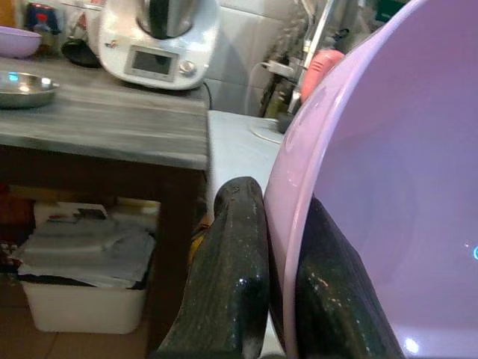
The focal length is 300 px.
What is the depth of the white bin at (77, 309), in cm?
84.9
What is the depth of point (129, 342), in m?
0.914
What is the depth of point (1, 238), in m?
1.028
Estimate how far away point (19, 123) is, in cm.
42.2
